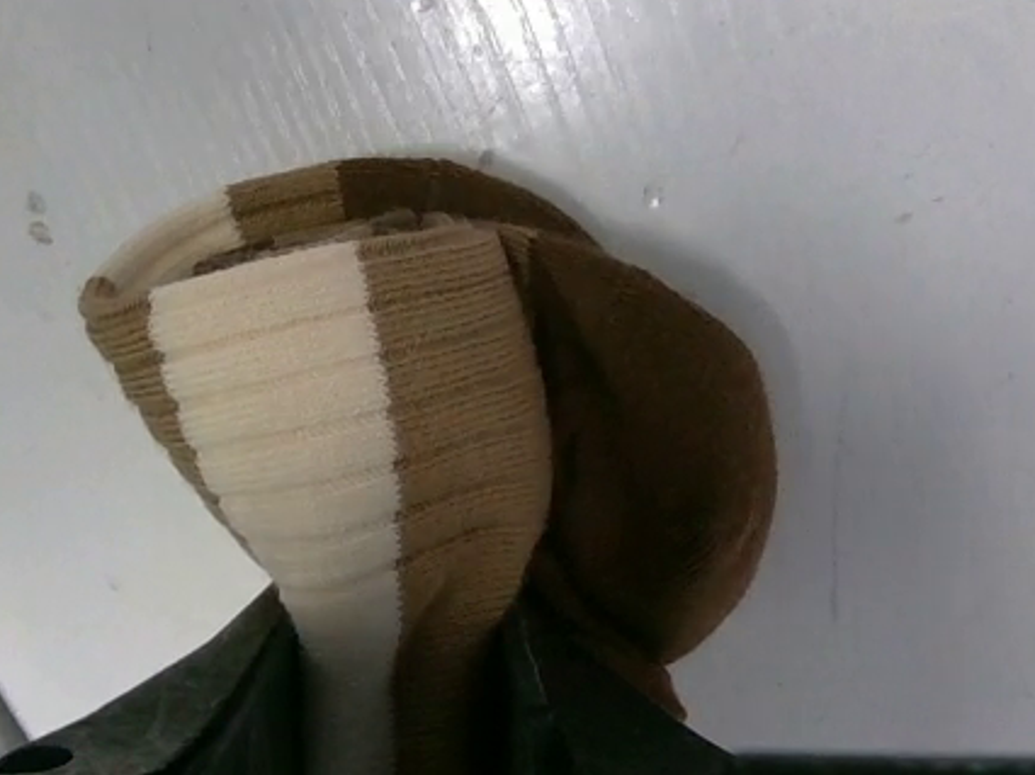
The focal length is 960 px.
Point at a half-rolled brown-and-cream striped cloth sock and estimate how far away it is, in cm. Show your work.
Pixel: (443, 414)
Edges: (274, 580), (753, 365)
Apparent size = √((753 − 274)² + (580 − 365)²) = 525 px
Real size ≈ 6.3 cm
Depth = focal length × real size ÷ apparent size = 960 × 6.3 ÷ 525 = 11.5 cm
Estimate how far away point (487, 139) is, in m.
0.134
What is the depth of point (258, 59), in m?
0.141
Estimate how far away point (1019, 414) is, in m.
0.122
